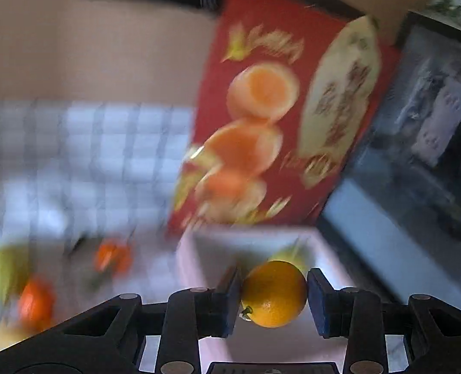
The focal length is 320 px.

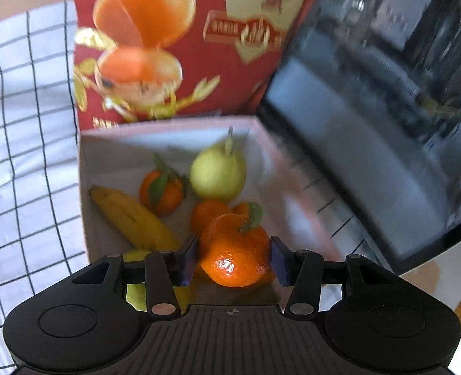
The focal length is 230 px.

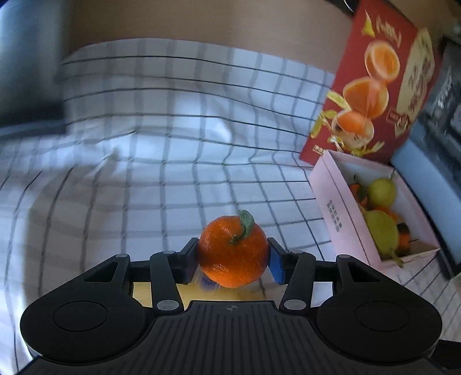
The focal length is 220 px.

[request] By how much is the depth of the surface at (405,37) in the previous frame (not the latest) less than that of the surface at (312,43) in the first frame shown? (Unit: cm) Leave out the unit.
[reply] 17.8
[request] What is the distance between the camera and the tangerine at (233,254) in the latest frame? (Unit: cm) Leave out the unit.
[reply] 12.1
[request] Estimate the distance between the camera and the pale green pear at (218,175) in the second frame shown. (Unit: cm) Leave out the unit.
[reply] 22.4
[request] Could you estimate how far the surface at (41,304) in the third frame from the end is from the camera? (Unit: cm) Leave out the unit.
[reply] 27.1
